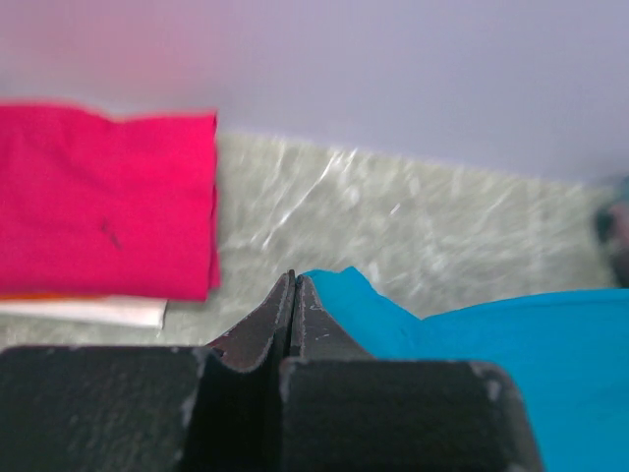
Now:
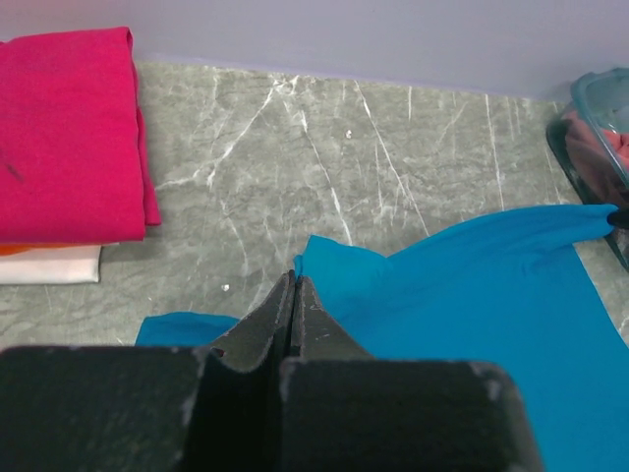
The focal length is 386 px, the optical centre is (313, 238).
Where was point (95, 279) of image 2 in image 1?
[160, 326]
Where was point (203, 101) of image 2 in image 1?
[268, 172]
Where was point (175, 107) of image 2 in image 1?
[243, 176]
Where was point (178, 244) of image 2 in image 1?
[231, 301]
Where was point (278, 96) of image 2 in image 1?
[333, 172]
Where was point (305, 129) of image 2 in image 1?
[354, 203]
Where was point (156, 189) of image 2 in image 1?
[219, 250]
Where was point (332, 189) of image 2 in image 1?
[374, 261]
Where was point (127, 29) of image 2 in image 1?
[214, 117]
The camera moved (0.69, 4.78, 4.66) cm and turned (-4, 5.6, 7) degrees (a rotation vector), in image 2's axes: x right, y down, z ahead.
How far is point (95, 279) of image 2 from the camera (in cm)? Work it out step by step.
Match in image 1: (160, 326)
Lens distortion: small
Without the rotation = (160, 326) rotated by (4, -5.6, -7) degrees = (128, 322)
Disparity in y = 322 - 279 = 43 px
Pixels from centre = 322 - 238 = 84 px
Depth = (focal length × move down - pixels from centre × move ahead) / disparity = (386 × 4.78 - 84 × 4.66) / 43 = (1845.08 - 391.44) / 43 = 1453.64 / 43 = 33.8 cm
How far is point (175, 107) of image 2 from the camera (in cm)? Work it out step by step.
Match in image 1: (243, 176)
Lens distortion: small
Without the rotation = (243, 176) rotated by (4, -5.6, -7) degrees = (193, 158)
Disparity in y = 158 - 107 = 51 px
Pixels from centre = 158 - 238 = -80 px
Depth = (focal length × move down - pixels from centre × move ahead) / disparity = (386 × 4.78 - (-80) × 4.66) / 51 = (1845.08 - (-372.8)) / 51 = 2217.88 / 51 = 43.5 cm
